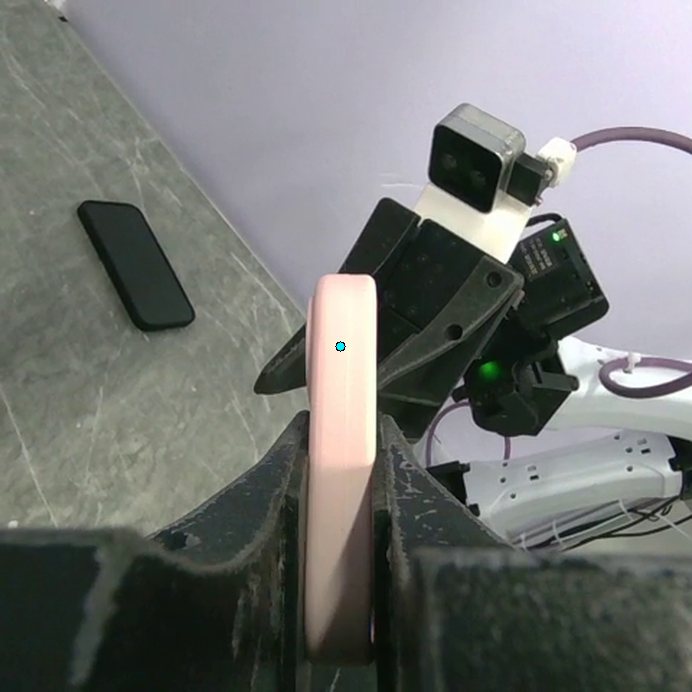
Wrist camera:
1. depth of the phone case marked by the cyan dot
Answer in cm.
11.1
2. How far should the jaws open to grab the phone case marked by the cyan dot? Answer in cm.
1.1
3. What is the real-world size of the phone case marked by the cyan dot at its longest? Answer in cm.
6.5
